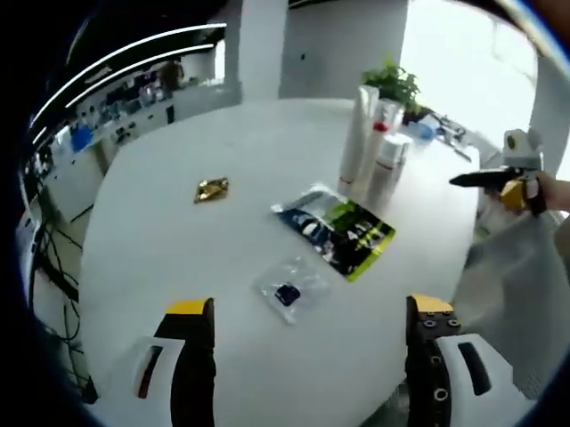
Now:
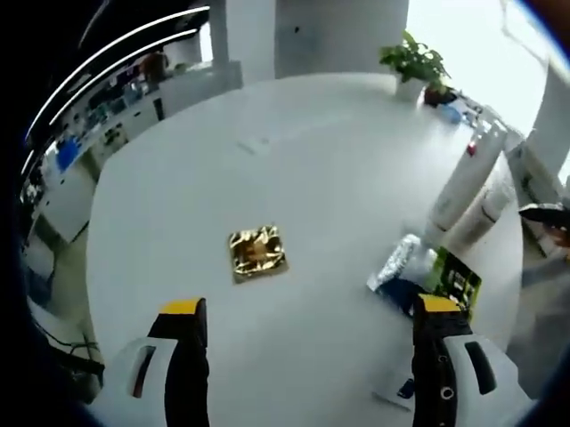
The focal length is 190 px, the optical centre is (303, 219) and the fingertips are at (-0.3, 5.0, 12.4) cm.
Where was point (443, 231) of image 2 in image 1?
[348, 184]
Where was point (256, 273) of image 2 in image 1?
[208, 199]
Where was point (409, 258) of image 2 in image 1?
[312, 199]
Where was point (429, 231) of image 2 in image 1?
[339, 188]
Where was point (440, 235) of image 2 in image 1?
[345, 187]
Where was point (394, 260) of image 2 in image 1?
[300, 199]
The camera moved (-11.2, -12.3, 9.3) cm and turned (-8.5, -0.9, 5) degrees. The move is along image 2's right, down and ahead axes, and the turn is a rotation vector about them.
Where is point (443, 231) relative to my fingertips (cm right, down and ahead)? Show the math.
Same point in image 1: (348, 184)
Lens distortion: too large to triangulate
Estimated depth ≈ 19.3 cm
Right of the camera ≈ 18.0 cm
Down from the camera ≈ 1.6 cm
From the fingertips = (right, down, depth) - fingertips = (18.0, 1.6, 19.3) - (-0.3, 5.0, 12.4) = (18.3, -3.4, 6.9) cm
Would closing now pinch that exact spot? no
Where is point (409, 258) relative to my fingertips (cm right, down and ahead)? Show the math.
Same point in image 1: (312, 199)
Lens distortion: too large to triangulate
Estimated depth ≈ 20.1 cm
Right of the camera ≈ 12.9 cm
Down from the camera ≈ 4.8 cm
From the fingertips = (right, down, depth) - fingertips = (12.9, 4.8, 20.1) - (-0.3, 5.0, 12.4) = (13.2, -0.2, 7.7) cm
Would closing now pinch that exact spot? no
